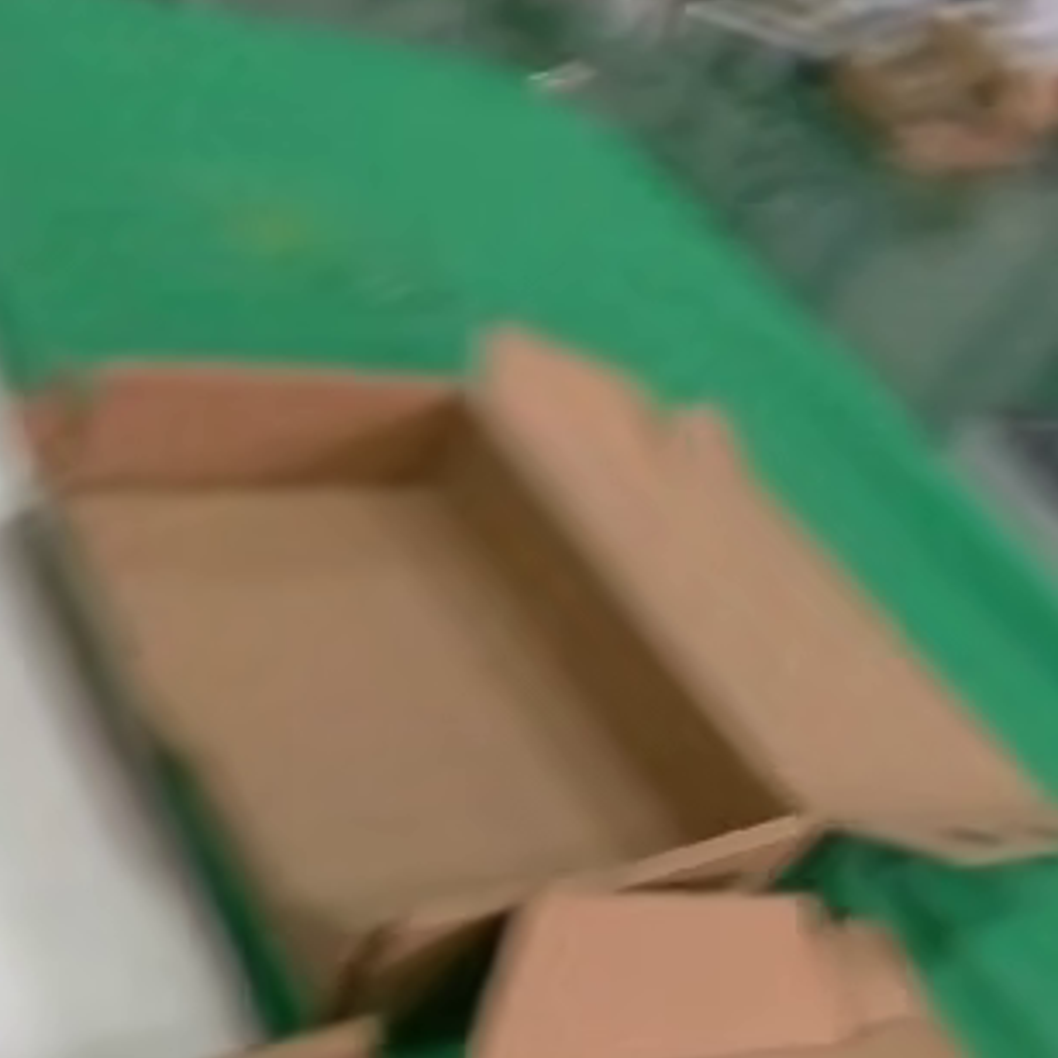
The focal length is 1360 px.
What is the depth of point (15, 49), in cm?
76.9
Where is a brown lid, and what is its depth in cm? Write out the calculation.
Position in the image: (784, 646)
Endpoints: (507, 336), (979, 862)
Apparent size = sqrt((979 - 507)**2 + (862 - 336)**2) = 707 px
Actual size ~ 31.2 cm
Distance from the camera = focal length * actual size / apparent size = 1360 * 31.2 / 707 = 60.0 cm
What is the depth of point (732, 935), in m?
0.427
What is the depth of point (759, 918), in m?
0.436
